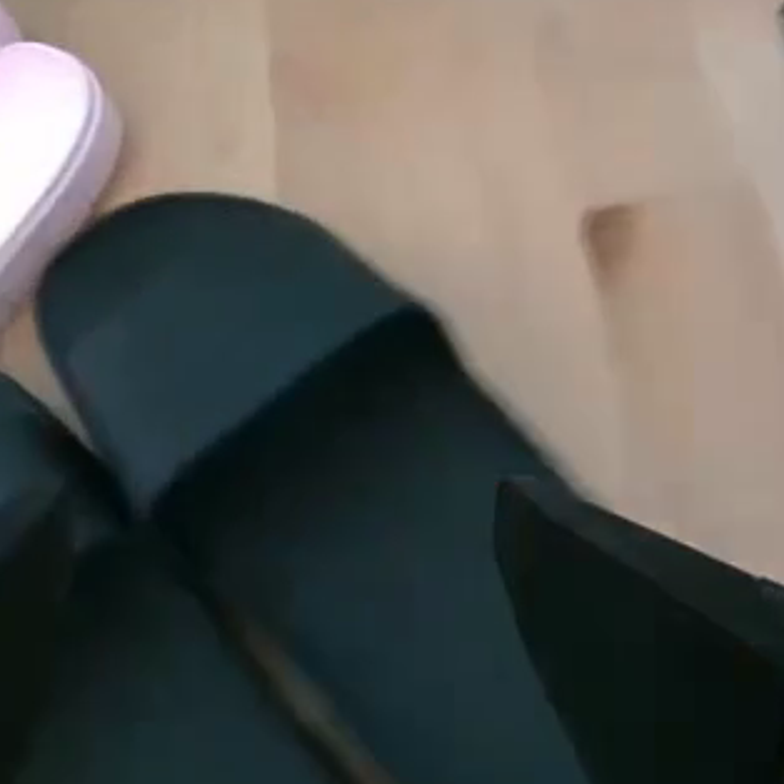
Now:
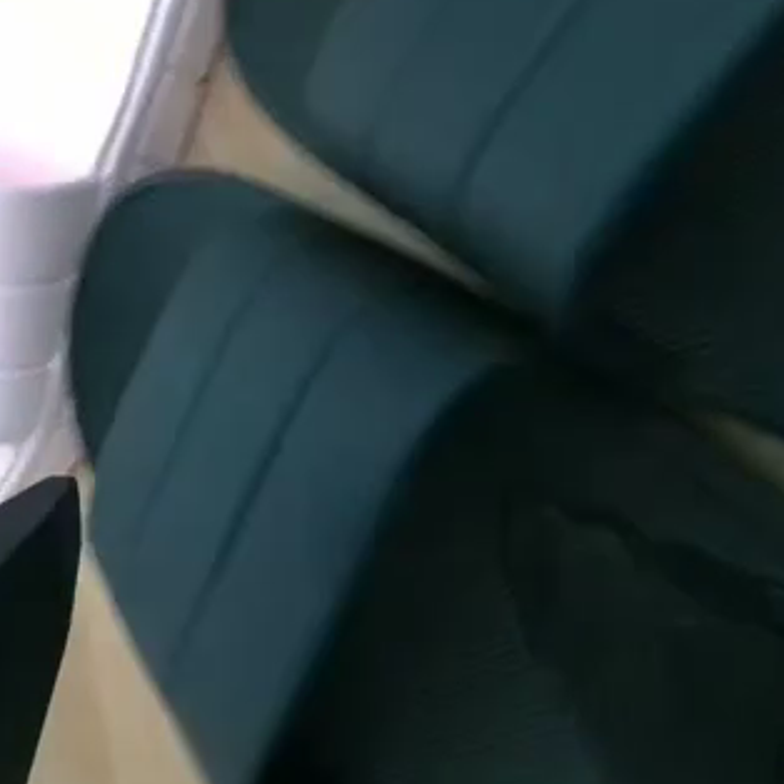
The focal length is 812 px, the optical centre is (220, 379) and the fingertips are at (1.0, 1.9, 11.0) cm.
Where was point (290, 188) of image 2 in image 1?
[47, 400]
